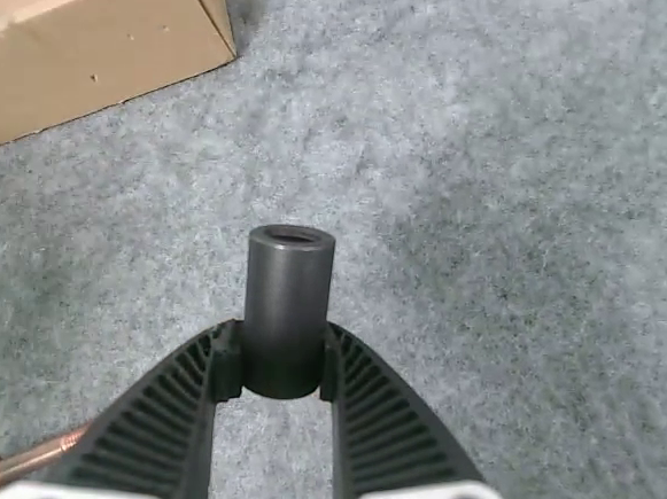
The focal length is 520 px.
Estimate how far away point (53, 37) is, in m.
0.226
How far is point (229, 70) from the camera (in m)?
0.268
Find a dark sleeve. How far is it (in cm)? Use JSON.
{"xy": [287, 308], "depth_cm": 11.8}
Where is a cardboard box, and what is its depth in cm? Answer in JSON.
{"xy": [83, 55], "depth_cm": 24.0}
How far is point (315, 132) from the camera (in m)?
0.246
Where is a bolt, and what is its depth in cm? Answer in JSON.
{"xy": [23, 462], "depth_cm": 22.4}
